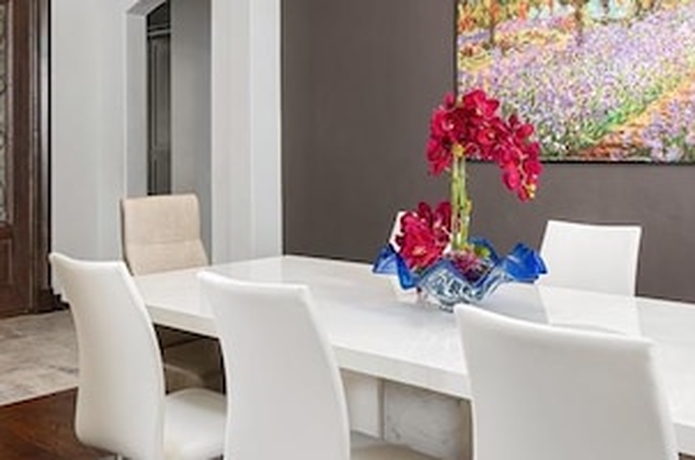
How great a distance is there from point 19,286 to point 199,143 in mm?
2226

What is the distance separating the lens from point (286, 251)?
500 centimetres

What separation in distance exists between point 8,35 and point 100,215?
151 cm

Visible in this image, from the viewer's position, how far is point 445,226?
93.1 inches

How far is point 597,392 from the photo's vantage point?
1271mm

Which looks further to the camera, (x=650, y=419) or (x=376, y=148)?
(x=376, y=148)

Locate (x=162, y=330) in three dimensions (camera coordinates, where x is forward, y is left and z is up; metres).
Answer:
(3.34, 0.75, -0.40)

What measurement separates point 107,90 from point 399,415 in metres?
4.61

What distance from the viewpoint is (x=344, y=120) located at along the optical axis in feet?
15.2

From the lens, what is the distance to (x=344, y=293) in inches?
105

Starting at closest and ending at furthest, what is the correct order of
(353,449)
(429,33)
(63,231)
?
(353,449) → (429,33) → (63,231)

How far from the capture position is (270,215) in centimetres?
496

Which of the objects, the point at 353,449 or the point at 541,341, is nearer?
the point at 541,341

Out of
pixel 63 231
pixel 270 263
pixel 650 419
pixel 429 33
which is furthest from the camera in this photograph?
pixel 63 231

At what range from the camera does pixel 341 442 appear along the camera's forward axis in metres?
1.72

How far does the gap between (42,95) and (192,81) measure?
6.06ft

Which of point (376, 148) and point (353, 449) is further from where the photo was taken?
point (376, 148)

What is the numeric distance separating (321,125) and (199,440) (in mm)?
2797

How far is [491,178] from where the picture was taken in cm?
405

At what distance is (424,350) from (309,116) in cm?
306

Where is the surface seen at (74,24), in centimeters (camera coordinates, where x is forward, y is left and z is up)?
(601, 206, 155)

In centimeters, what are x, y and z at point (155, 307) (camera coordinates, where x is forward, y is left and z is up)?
(242, 56, -22)

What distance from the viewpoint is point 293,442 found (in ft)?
5.90
